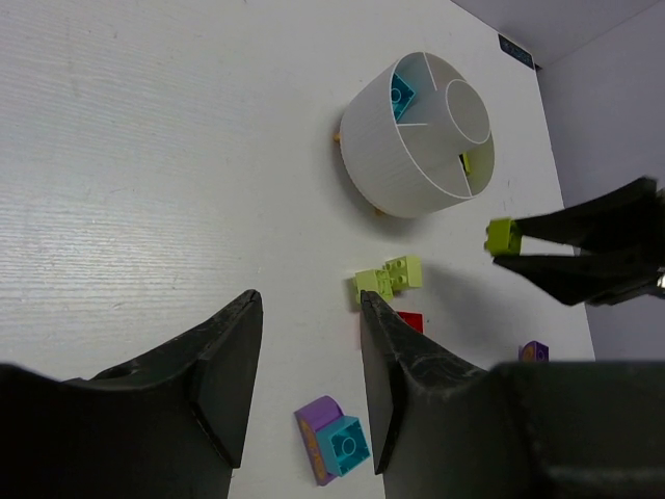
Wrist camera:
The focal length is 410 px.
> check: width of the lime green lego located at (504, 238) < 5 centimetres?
yes
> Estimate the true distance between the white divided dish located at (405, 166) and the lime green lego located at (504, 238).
roughly 11.6 centimetres
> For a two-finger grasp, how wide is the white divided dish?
roughly 14.1 centimetres
